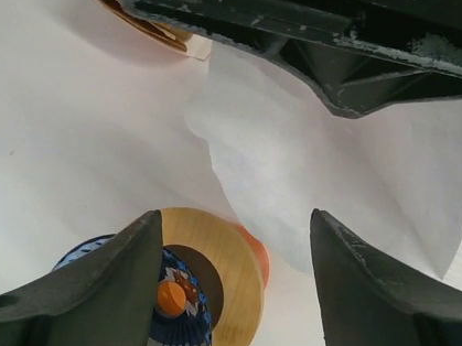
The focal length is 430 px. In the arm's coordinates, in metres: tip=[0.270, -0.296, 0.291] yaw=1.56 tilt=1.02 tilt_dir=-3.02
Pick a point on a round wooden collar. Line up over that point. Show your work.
Round wooden collar: at (196, 229)
Spot straight below the gripper: (250, 219)
Gap right in the image ~ -0.059 m
Gap up in the image ~ -0.006 m
Image right, in the arm's axes = (cos(yaw), sin(yaw)) = (cos(1.56), sin(1.56)) = (0.011, 1.000)
Image up, in the arm's axes = (-sin(yaw), cos(yaw)) = (-1.000, 0.011)
Move = gap right * image right + gap up * image up = -0.059 * (0.011, 1.000) + (-0.006) * (-1.000, 0.011) = (0.005, -0.059) m
New position = tip + move = (0.270, -0.296) + (0.005, -0.059) = (0.275, -0.355) m
Length of the move = sqrt(0.005**2 + (-0.059)**2) = 0.059 m
Lined up before moving (within 0.02 m)? 0.059 >= 0.02, so no
